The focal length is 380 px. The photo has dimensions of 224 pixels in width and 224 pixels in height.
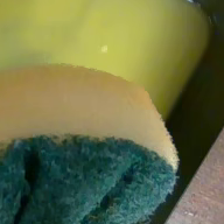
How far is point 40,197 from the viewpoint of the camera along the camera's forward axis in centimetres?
7.1

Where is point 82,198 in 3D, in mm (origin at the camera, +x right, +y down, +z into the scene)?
(-6, 16, 72)

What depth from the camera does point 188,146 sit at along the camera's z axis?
207mm

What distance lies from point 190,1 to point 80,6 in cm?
5.6

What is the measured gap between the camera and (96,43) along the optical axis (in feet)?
0.656

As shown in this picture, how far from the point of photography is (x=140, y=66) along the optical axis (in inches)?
8.23

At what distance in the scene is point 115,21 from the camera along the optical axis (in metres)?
0.199

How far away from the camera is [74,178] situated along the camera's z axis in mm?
70

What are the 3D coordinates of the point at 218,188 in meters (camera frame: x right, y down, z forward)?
(0.062, 0.046, 0.243)

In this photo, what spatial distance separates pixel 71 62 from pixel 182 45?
59 mm

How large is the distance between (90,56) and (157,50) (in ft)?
0.119

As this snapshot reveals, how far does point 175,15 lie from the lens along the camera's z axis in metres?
0.207

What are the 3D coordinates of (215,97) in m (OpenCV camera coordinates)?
(0.049, -0.007, 0.201)

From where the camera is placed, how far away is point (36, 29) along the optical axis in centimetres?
19.0

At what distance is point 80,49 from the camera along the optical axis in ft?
0.651

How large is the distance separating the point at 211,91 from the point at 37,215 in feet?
0.491
